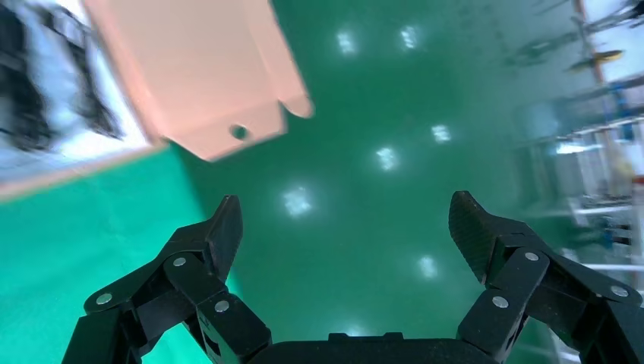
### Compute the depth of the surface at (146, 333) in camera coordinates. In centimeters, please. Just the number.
9.4

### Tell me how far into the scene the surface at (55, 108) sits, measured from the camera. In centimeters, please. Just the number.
37.5

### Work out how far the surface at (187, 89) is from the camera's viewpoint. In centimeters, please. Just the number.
41.9

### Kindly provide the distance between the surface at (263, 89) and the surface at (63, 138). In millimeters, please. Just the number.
251

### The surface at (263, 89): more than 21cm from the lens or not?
Yes

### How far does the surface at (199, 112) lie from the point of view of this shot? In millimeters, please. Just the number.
423

